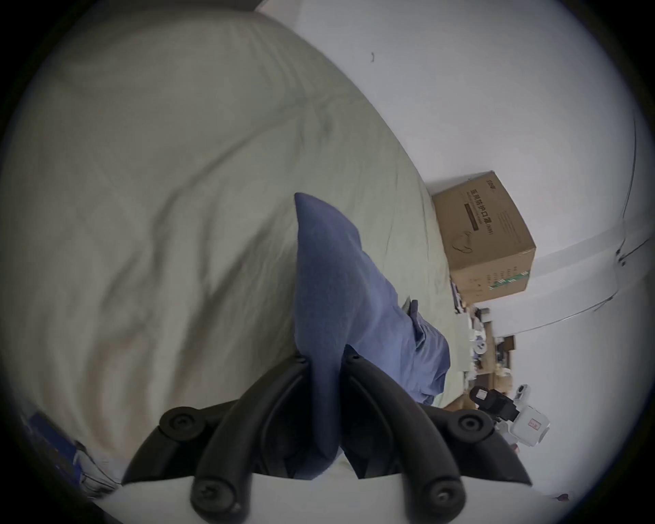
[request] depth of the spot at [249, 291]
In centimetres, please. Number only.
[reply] 13.3
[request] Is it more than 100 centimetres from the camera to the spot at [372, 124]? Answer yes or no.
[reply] no
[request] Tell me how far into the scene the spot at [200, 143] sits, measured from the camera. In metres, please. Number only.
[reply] 0.119
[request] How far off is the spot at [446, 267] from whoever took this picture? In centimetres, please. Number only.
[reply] 82.3
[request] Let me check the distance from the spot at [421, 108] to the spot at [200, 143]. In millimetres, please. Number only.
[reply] 1070
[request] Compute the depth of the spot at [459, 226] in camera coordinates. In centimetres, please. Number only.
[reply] 92.5
